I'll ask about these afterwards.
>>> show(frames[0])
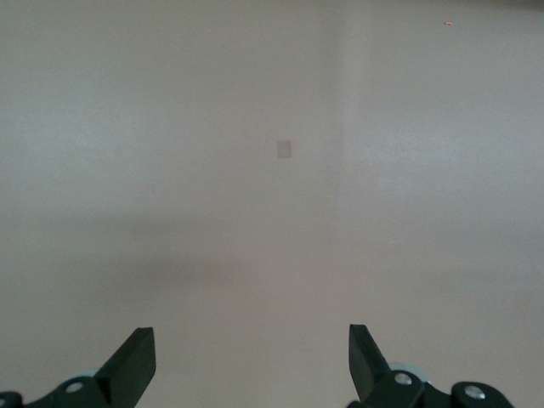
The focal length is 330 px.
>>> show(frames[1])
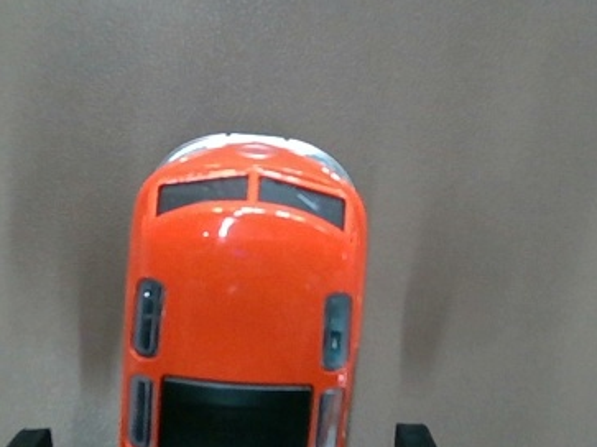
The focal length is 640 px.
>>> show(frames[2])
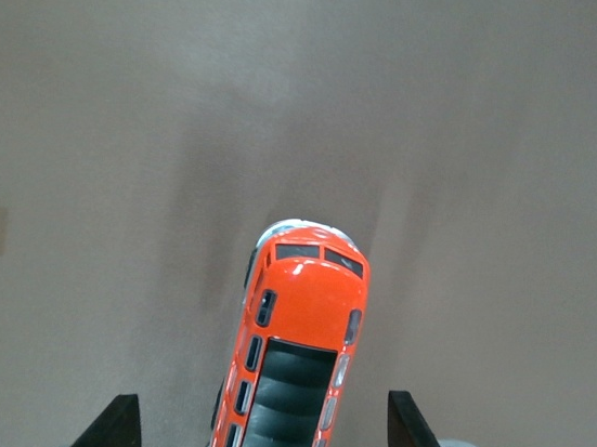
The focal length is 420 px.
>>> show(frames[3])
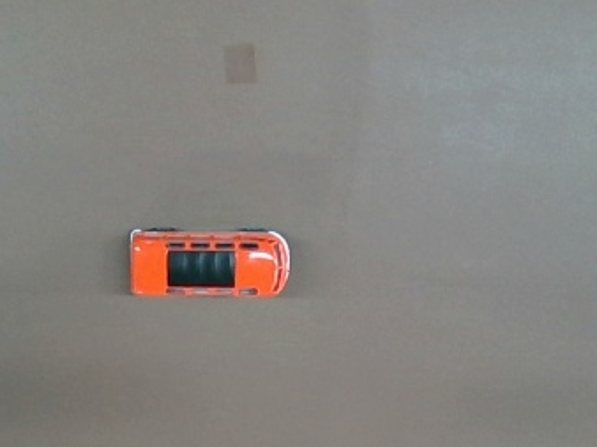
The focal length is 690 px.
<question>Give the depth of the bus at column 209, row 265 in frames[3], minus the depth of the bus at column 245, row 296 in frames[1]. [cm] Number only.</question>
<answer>39.1</answer>
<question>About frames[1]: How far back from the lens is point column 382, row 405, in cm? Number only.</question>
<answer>17.5</answer>
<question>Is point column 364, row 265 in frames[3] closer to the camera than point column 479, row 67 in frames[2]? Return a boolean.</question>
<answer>false</answer>
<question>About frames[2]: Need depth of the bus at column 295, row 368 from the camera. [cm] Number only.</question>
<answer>15.6</answer>
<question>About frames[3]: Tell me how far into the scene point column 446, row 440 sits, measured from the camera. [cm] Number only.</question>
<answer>59.5</answer>
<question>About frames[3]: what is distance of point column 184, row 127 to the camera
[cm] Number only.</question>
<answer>54.9</answer>
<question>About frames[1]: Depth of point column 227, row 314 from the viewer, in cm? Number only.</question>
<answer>11.3</answer>
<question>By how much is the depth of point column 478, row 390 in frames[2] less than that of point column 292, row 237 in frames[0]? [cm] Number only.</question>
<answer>35.3</answer>
